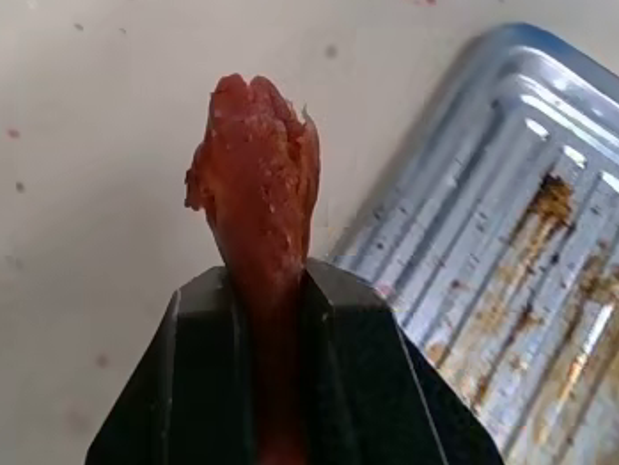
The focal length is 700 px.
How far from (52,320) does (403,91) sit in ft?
0.339

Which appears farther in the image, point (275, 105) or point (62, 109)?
point (62, 109)

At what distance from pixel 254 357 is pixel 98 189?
9.5 cm

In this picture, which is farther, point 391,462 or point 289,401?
point 289,401

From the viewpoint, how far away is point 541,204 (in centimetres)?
19.0

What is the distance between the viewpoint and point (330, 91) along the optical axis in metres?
0.178

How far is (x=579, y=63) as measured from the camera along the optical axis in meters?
0.194

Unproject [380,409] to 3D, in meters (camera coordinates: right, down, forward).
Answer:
(0.006, 0.016, 0.066)

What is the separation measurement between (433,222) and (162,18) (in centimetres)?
8.6

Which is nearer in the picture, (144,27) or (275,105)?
(275,105)

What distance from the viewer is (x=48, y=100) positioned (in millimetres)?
165

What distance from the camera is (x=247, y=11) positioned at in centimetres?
17.9

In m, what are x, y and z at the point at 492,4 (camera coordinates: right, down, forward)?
(0.048, -0.060, 0.190)

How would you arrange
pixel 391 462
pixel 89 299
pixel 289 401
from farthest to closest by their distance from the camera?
pixel 89 299 → pixel 289 401 → pixel 391 462

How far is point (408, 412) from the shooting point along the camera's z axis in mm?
66

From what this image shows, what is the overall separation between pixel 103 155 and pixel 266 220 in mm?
93

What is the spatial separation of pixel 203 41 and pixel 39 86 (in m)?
0.042

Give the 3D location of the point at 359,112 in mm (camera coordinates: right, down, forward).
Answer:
(12, -30, 178)

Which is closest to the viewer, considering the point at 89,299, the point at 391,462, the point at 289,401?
the point at 391,462

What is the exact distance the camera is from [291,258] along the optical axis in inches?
3.42

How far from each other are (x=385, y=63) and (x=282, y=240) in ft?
0.353

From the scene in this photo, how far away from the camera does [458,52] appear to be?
186 millimetres

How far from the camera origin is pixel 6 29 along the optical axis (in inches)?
6.55
